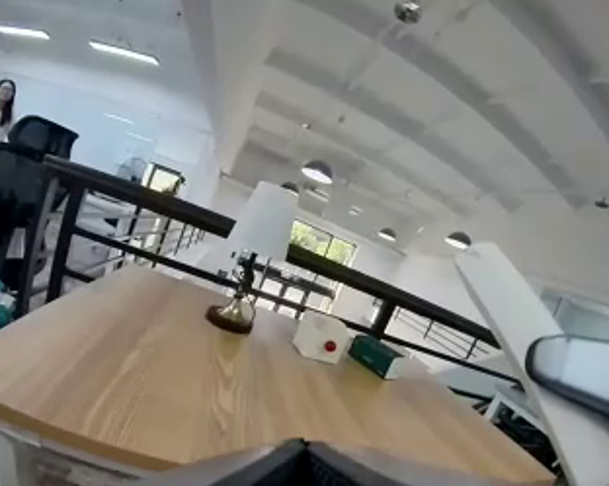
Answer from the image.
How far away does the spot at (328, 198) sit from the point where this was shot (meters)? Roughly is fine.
7.11

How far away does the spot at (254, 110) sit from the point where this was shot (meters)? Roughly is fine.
5.91

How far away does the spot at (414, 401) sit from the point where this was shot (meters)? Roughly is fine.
0.70

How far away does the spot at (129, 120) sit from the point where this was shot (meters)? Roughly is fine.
4.91

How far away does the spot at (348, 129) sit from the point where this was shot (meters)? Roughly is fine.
5.54

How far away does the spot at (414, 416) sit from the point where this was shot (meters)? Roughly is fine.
0.61

